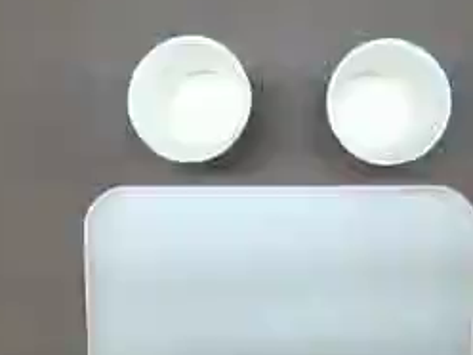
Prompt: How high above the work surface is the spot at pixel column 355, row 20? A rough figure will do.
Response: 0 mm

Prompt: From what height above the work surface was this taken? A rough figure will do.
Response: 577 mm

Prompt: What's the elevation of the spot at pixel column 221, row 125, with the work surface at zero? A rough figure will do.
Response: 59 mm

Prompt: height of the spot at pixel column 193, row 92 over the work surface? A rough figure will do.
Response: 56 mm

